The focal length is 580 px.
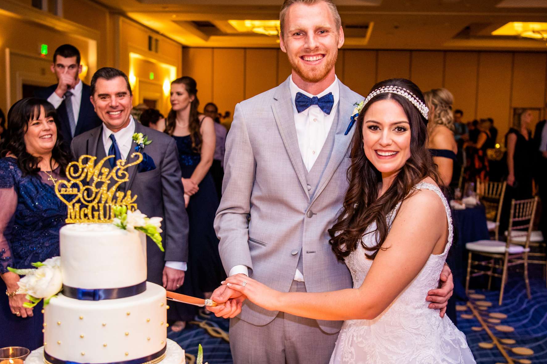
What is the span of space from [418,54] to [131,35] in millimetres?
9067

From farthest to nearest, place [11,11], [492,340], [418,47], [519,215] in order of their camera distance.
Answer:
[418,47]
[11,11]
[519,215]
[492,340]

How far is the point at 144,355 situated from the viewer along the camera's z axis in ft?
4.10

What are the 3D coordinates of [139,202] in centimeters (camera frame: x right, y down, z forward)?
(-72, 11, 311)

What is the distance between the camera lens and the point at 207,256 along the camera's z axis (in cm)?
530

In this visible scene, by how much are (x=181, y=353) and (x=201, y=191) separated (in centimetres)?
397

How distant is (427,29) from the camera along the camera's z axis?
45.7ft

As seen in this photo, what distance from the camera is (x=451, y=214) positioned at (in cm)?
201

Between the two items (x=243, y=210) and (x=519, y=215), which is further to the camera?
(x=519, y=215)

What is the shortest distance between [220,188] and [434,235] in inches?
250

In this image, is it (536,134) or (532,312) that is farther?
(536,134)

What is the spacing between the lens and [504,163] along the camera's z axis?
12.8m

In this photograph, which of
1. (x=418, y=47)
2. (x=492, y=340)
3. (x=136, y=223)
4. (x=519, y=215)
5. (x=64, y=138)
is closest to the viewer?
(x=136, y=223)

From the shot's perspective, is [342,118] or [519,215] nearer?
[342,118]

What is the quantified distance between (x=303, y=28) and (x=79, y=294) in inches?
47.7

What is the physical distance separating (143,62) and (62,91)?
36.1 feet

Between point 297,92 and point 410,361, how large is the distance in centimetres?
103

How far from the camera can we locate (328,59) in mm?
2055

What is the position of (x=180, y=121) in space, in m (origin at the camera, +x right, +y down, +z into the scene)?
(-0.86, -0.56, 5.32)

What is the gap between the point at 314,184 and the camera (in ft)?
6.65

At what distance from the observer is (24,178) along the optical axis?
266 centimetres

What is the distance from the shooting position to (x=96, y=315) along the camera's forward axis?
1206 millimetres

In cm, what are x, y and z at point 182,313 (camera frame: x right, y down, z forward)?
(-78, 113, 491)
